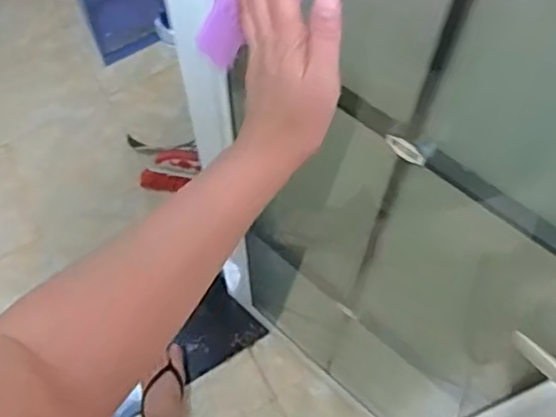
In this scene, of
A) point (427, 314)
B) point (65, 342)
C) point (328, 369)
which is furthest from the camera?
point (427, 314)

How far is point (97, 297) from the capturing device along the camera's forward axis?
1.225 ft

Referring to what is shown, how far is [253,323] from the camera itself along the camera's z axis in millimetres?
1387

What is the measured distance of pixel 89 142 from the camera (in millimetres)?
1571

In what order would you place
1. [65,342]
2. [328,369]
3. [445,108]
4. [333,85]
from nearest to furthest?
[65,342], [333,85], [445,108], [328,369]

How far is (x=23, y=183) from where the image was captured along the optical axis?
4.994ft

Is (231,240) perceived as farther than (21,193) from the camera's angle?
No

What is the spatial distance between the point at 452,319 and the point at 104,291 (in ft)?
3.886

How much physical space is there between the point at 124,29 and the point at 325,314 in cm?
97.6

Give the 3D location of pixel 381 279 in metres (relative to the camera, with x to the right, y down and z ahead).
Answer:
(0.236, 0.158, 1.483)

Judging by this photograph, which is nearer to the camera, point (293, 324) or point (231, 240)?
point (231, 240)

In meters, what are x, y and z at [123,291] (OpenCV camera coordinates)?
(-0.093, 0.049, 0.379)

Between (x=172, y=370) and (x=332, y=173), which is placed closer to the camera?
(x=172, y=370)

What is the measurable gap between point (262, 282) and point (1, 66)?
92.4 centimetres

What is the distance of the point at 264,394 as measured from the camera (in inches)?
52.68

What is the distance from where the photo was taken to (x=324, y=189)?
59.28 inches

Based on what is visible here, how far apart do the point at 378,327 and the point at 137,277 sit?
3.837ft

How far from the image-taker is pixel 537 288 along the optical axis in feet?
4.397

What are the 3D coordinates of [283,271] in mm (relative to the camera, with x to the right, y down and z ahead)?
(11, 132, 1391)

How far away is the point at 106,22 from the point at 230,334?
950 millimetres

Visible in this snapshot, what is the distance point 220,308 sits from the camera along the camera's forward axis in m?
1.382

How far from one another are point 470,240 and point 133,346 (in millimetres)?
1143

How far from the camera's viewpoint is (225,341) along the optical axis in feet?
4.523
